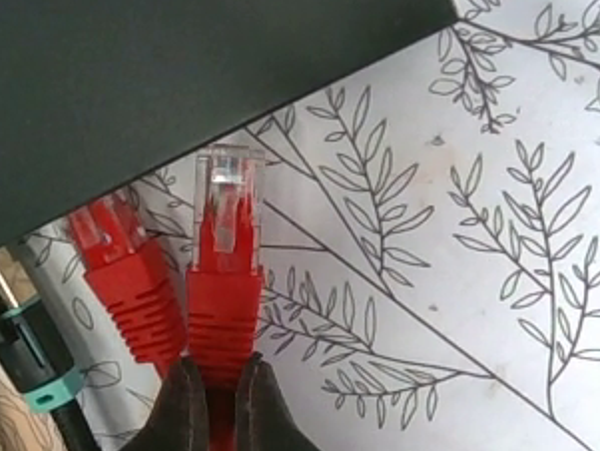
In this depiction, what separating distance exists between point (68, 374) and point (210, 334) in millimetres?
37

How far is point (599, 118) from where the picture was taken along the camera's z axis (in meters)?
0.137

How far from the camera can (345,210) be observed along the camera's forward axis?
149mm

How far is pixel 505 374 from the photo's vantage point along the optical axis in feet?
0.496

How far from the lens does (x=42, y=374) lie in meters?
0.152

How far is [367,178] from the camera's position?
14.6cm

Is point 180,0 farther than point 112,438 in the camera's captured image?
No

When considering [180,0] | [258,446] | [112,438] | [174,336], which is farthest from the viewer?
[112,438]

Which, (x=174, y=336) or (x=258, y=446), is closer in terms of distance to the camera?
(x=258, y=446)

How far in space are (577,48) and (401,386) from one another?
0.226 feet

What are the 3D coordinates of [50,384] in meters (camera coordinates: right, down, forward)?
(-0.050, 0.032, 0.153)

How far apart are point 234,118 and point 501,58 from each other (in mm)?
48

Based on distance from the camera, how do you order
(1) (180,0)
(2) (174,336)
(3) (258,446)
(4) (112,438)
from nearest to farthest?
(3) (258,446), (1) (180,0), (2) (174,336), (4) (112,438)

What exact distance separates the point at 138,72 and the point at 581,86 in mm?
73

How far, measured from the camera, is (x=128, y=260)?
0.480ft

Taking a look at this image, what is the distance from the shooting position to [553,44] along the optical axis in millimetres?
135

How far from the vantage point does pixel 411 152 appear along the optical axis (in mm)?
144

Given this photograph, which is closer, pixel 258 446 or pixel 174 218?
pixel 258 446

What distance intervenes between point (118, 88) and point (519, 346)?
0.086 meters

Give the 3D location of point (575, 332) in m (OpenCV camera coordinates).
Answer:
(0.050, 0.020, 0.147)

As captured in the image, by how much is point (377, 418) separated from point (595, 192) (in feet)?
0.195

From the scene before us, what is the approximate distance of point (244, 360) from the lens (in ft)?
0.460

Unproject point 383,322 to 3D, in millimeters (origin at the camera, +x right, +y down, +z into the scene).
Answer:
(16, 19, 153)
